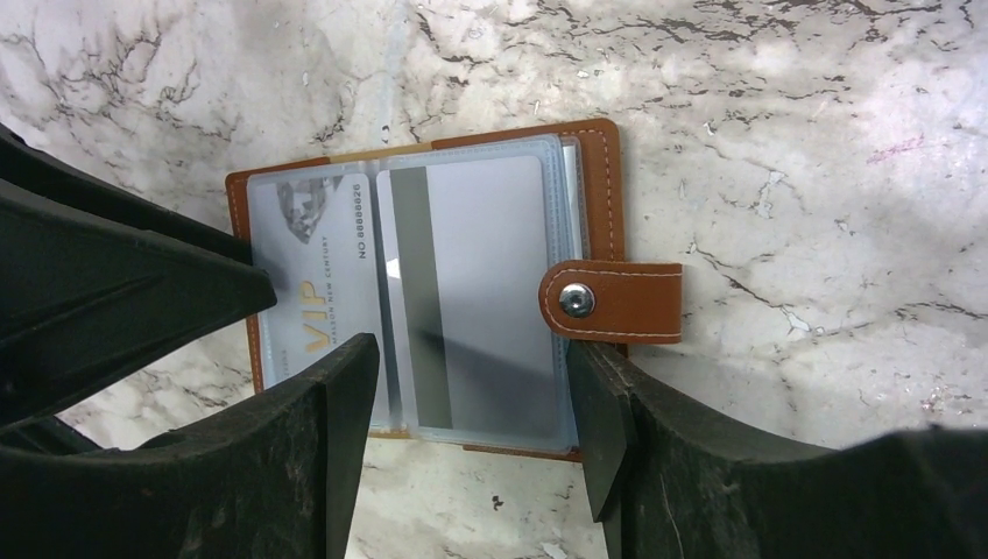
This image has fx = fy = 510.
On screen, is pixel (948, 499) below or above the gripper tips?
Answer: Below.
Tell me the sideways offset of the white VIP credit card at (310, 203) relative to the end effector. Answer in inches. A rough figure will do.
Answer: Left: 2 inches.
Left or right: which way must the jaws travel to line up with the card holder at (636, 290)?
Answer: Right.
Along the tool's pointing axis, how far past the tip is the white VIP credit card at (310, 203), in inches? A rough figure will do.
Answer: 2 inches.
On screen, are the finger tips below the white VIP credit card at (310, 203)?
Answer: Yes.
